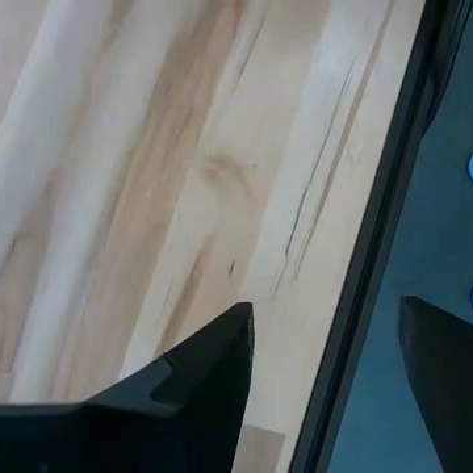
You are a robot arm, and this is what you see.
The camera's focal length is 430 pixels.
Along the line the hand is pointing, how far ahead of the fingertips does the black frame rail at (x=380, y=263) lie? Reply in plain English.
For the fingertips to be even with the black frame rail at (x=380, y=263), the arm must advance 12.6 cm.

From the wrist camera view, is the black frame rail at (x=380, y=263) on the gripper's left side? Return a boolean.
false

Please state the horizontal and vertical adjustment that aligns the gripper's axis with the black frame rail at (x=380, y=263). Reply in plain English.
The alignment correction needed for the black frame rail at (x=380, y=263) in the end effector's frame is 3.9 cm to the right and 3.9 cm down.

